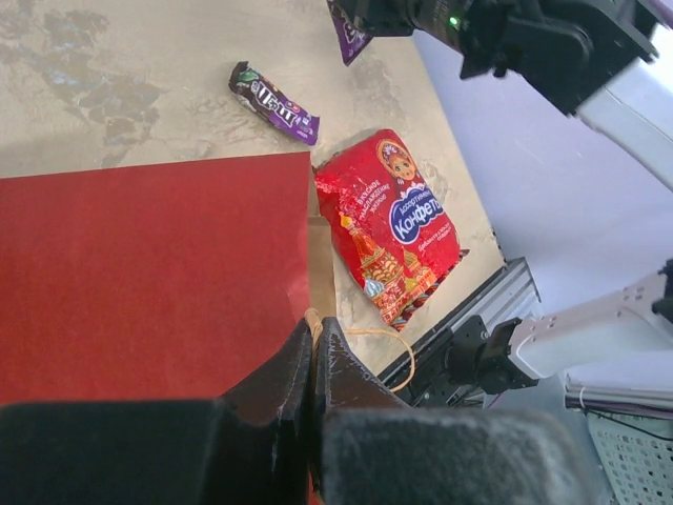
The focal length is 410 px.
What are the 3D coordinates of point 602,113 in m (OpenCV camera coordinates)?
(0.173, -0.095, 0.268)

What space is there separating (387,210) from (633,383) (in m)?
0.607

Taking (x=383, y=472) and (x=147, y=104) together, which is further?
(x=147, y=104)

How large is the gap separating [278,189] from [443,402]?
0.511 meters

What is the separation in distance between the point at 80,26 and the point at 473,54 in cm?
39.4

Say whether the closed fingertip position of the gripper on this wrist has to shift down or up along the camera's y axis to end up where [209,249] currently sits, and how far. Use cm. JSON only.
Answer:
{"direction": "up", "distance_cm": 2.8}

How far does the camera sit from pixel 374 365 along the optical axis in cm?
56.7

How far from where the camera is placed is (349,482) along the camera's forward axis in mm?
32

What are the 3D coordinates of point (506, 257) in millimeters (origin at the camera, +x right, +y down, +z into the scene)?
(339, 2, 840)

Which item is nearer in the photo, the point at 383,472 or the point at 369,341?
the point at 383,472

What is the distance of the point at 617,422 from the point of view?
0.771 m

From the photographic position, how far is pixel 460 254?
0.628 m

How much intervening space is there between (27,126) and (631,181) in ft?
2.560

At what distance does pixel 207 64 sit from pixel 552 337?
51.7 cm

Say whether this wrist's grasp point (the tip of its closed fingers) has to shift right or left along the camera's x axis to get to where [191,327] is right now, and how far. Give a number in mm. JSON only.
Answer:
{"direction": "left", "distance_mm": 64}

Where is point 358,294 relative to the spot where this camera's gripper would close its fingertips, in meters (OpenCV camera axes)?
(0.031, 0.028, 0.420)

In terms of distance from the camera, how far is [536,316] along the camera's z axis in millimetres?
811

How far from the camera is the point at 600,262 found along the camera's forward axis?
0.709 metres

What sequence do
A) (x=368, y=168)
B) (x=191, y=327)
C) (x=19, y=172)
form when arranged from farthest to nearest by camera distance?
1. (x=368, y=168)
2. (x=19, y=172)
3. (x=191, y=327)

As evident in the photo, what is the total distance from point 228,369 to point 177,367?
26mm

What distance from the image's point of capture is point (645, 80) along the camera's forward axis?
0.246 m

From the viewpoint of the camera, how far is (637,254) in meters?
0.661

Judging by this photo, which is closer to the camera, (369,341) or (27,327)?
(27,327)

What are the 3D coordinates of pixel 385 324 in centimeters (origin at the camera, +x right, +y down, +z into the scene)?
(6.3, 9.8, 58.9)

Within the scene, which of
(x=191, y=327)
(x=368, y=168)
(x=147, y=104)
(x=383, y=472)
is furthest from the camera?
(x=368, y=168)

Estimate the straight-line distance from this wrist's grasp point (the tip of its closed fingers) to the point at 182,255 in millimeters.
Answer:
101

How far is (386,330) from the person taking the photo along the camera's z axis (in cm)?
58.9
